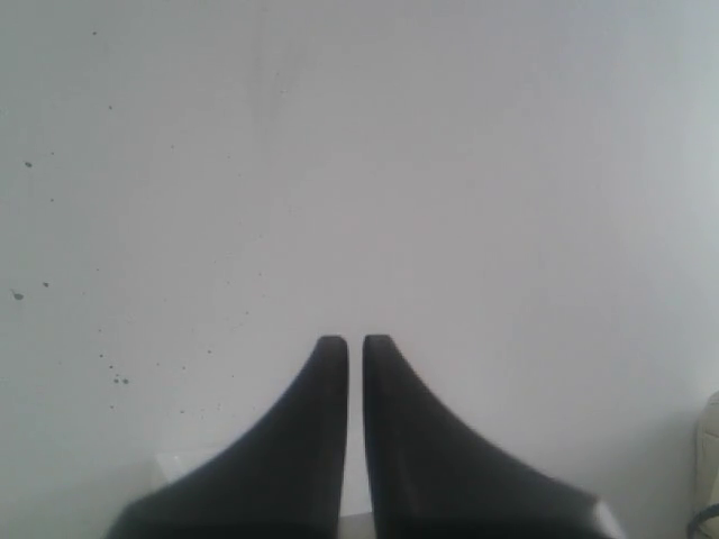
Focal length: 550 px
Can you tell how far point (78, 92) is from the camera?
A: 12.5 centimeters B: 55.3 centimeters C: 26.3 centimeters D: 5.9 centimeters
B
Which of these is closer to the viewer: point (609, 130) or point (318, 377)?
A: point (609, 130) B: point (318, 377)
B
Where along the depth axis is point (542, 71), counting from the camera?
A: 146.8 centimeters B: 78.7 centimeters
B
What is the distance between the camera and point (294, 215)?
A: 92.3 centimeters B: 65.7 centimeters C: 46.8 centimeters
B
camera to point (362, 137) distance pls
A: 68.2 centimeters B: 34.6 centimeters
A
